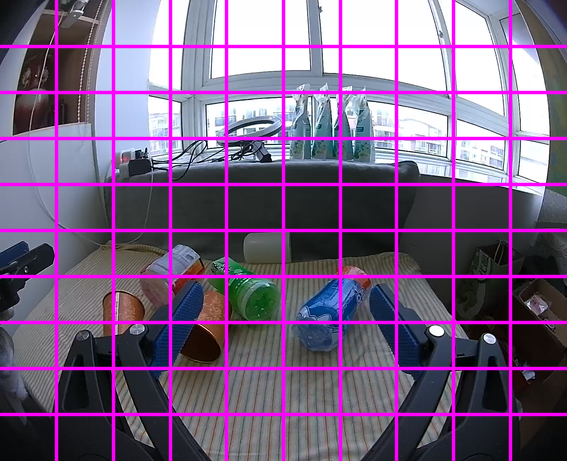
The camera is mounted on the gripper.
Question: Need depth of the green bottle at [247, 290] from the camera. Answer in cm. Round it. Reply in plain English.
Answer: Its depth is about 27 centimeters.

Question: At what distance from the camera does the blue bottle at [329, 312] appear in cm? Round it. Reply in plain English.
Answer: Close to 23 centimeters.

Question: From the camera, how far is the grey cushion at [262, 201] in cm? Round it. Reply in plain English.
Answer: That's 46 centimeters.

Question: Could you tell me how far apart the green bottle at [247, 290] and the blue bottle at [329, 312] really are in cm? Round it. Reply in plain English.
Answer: 11 centimeters or so.

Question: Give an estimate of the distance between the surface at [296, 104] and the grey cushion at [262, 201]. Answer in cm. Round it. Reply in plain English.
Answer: About 33 centimeters.

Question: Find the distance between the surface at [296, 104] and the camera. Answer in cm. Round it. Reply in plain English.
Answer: About 56 centimeters from the camera.

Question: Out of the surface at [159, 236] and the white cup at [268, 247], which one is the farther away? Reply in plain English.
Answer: My answer is the surface at [159, 236].

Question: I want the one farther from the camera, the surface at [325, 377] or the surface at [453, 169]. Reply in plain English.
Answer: The surface at [453, 169] is the more distant one.

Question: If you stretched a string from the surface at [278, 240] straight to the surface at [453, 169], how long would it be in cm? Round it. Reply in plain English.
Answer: Close to 130 centimeters.

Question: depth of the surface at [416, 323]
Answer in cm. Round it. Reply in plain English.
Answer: Depth: 7 centimeters.

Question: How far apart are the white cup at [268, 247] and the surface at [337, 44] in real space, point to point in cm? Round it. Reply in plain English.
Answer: About 122 centimeters apart.

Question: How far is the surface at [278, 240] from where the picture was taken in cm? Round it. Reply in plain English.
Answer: Its depth is about 44 centimeters.

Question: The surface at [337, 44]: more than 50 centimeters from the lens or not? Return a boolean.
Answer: true

